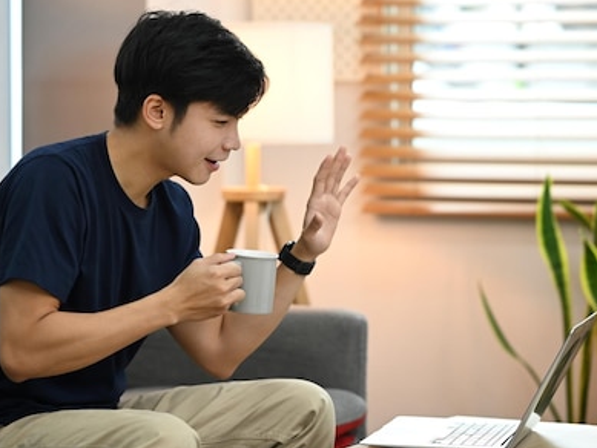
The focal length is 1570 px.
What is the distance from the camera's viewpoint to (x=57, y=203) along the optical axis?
2.54m

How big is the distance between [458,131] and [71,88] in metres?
1.13

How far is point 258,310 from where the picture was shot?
2.48m

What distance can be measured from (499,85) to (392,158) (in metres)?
0.39

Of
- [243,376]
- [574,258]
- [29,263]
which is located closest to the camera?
[29,263]

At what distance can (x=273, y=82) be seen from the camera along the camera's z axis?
417cm

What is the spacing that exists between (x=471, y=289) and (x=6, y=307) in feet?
7.61

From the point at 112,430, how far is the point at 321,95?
185 centimetres

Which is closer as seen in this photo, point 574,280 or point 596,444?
point 596,444

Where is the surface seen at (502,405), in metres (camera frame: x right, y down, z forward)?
(0.59, 0.53, 4.55)

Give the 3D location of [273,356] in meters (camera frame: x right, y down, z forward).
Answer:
(-0.06, 0.30, 3.59)

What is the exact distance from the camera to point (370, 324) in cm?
473

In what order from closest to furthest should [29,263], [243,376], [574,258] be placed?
[29,263]
[243,376]
[574,258]

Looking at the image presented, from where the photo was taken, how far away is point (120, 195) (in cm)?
270

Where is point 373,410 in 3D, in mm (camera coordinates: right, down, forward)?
(225, 559, 4711)

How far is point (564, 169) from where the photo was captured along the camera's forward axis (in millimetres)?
4505

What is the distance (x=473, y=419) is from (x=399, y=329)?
1.96 meters

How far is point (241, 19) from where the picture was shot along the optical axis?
4805 millimetres

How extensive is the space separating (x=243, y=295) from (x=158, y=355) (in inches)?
47.5

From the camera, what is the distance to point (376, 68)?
15.4ft

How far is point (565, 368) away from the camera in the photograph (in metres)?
2.59

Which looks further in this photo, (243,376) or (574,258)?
(574,258)

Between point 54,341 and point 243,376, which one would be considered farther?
point 243,376
